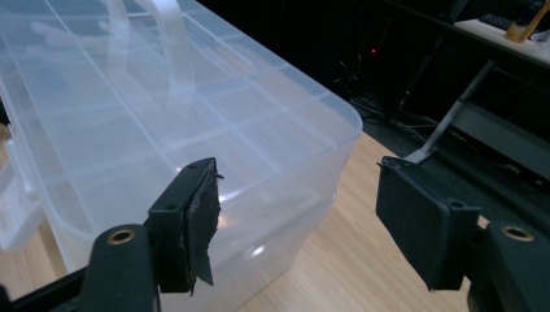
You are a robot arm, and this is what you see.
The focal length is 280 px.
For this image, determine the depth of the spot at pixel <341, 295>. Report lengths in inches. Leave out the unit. 11.1
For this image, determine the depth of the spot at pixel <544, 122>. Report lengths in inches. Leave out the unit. 57.0
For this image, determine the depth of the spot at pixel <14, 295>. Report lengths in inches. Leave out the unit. 8.9
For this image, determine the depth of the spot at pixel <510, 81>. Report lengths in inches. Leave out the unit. 57.1
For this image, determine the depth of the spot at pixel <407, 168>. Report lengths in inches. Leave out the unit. 3.5
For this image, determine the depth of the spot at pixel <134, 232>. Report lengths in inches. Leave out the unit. 2.6
